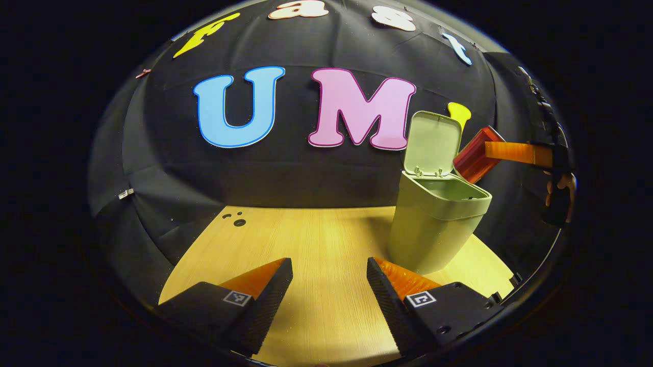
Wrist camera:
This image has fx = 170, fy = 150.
Given pixel (247, 255) and pixel (426, 129), the farther one from the lens is pixel (247, 255).
Relative to the camera, pixel (227, 172) is deeper than pixel (268, 82) by 16.1 cm.
The segment joining pixel (444, 127) and pixel (227, 172) has a length of 73.5 cm.
